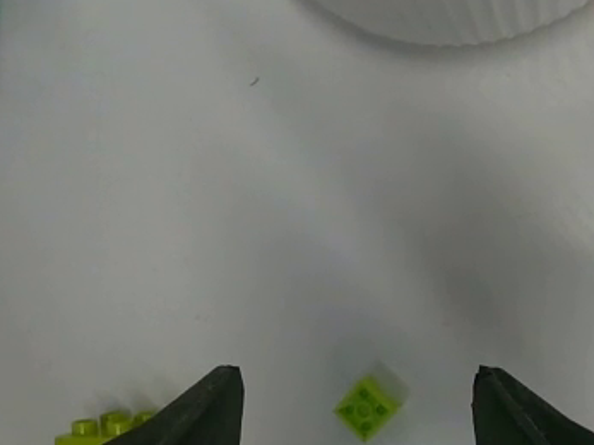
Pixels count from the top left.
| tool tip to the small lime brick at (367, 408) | 9 centimetres |
